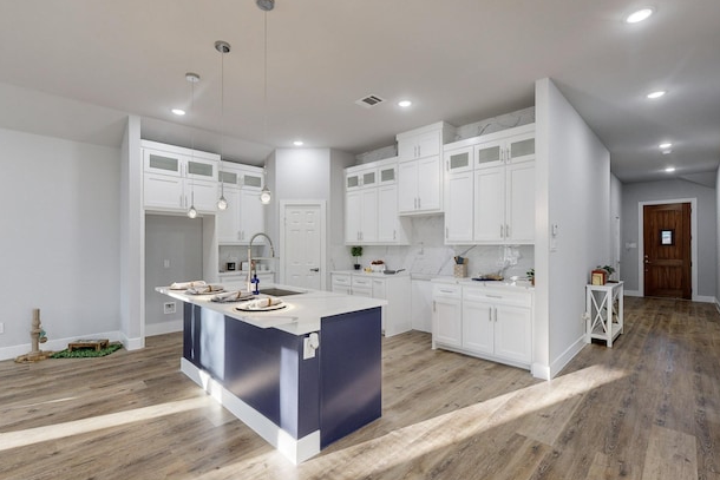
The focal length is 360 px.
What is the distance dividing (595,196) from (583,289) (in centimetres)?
147

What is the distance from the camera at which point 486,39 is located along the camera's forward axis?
2870 millimetres

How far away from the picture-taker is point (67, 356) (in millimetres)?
4215

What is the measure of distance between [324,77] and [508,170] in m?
2.25

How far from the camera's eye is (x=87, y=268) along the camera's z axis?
4.72m

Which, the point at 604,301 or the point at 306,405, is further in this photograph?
the point at 604,301

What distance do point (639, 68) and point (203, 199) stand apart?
5.25 meters

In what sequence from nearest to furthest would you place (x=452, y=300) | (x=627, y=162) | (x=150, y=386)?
(x=150, y=386) → (x=452, y=300) → (x=627, y=162)

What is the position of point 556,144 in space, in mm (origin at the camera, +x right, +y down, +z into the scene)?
(2037, -991, 3759)

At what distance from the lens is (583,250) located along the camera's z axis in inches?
183

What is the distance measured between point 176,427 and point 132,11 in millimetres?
3000

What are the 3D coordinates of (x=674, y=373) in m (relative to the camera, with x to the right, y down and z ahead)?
(3.21, 1.36, 3.68)

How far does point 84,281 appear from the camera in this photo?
469 centimetres

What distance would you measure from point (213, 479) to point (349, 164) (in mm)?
5130

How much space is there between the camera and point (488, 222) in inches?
168

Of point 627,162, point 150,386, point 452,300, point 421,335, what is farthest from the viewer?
point 627,162

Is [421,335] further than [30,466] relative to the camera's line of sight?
Yes

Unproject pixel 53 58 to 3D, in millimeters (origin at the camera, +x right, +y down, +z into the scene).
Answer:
(-2651, -1571, 3083)

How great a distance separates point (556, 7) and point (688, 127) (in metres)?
3.91

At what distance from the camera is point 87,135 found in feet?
15.0

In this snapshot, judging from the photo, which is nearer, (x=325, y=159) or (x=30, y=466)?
(x=30, y=466)

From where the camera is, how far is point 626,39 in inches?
112

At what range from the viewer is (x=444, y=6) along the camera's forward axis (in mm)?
2475
